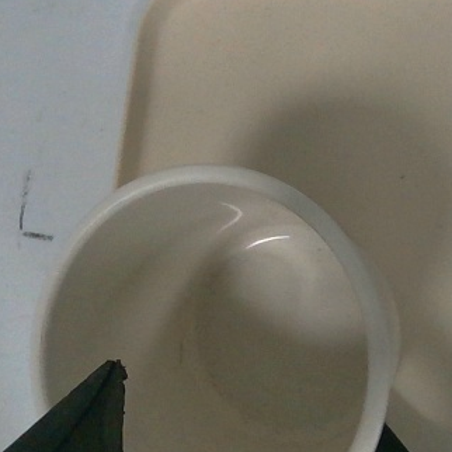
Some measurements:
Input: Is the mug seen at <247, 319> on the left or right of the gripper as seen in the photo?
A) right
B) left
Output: B)
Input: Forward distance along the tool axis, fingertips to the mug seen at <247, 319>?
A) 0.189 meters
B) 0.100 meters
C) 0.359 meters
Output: B)
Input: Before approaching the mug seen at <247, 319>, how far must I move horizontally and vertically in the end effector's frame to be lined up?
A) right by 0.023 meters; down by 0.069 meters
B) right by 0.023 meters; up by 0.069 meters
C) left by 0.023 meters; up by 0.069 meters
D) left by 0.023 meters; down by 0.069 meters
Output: D)
